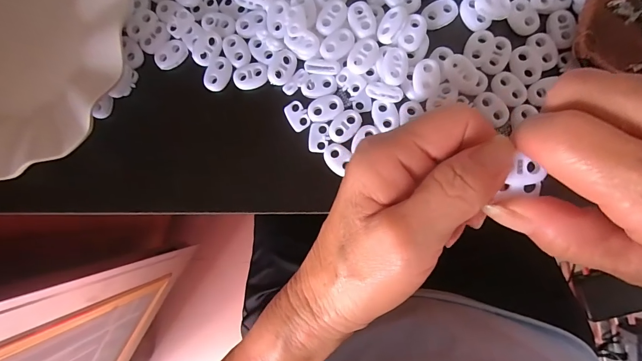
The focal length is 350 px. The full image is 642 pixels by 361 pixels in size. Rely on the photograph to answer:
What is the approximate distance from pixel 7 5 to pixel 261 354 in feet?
0.96

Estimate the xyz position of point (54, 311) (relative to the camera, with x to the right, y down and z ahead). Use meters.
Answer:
(-0.412, 0.202, 0.535)

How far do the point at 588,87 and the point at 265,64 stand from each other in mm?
167

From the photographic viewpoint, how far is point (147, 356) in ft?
3.17

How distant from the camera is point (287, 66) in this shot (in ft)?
0.71

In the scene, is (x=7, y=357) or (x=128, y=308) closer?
(x=7, y=357)

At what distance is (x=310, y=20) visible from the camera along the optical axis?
0.21m

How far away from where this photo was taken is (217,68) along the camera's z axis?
22.3 centimetres

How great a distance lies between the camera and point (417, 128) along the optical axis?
14.1 cm

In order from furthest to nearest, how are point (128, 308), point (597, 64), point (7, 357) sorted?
1. point (128, 308)
2. point (7, 357)
3. point (597, 64)

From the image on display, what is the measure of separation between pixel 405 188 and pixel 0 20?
0.31 metres

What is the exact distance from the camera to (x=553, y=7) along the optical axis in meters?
0.21

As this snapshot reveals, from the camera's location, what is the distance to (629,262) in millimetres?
127

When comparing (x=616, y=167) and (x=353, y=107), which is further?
(x=353, y=107)

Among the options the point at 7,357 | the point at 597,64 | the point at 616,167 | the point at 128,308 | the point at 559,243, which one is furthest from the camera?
the point at 128,308

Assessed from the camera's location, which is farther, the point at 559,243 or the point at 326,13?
the point at 326,13

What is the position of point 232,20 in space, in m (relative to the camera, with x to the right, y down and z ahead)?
(-0.058, -0.104, 0.224)

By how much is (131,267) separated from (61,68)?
1.775 ft

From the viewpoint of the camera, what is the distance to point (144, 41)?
8.95 inches

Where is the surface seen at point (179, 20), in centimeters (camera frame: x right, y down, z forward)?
(-9.2, -10.4, 22.5)

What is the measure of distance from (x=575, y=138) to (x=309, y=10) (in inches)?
6.31

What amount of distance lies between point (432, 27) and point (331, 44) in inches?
2.52

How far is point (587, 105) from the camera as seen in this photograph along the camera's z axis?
0.12 m
